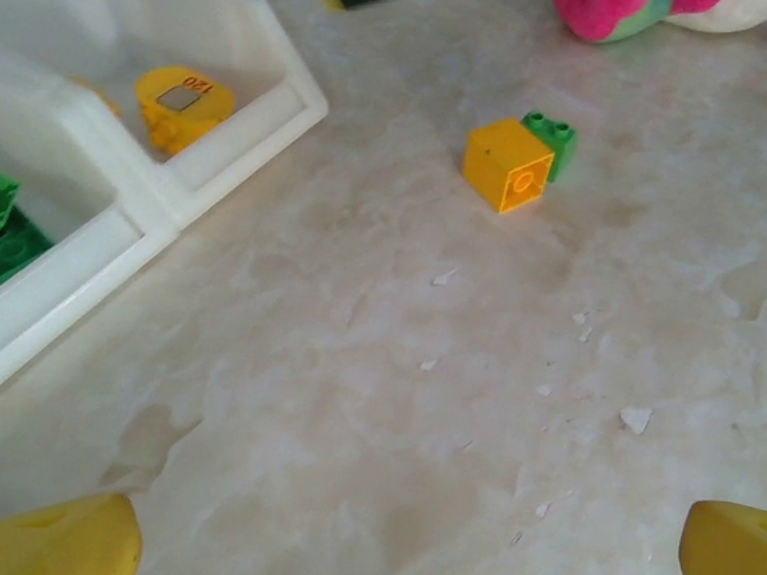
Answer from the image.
Prompt: With two side-by-side cameras at this spot, which would have the bigger pixel offset between views: the green brick at (3, 254) or the pink-and-teal plush toy at (600, 16)?
Response: the green brick

Prompt: Is the green lego at (554, 134)'s pixel x-coordinate less than half the image width?
Response: no

Prompt: Which way, left or right in the camera view, would the green brick at (3, 254) need to slide to close the horizontal gap with the green lego at (554, 134)?
Response: right

Prompt: Would moving the green brick at (3, 254) rightward in the camera view bring it horizontally closer to the yellow brick at (507, 163)?
Response: yes

Prompt: Suppose the image were accidentally flipped left-to-right. On which side of centre would the yellow brick at (507, 163) then be, right or left?
Response: left

Prompt: If the left side of the image is trimmed away right up to the gripper, is the pink-and-teal plush toy at (600, 16) removed?
Response: no

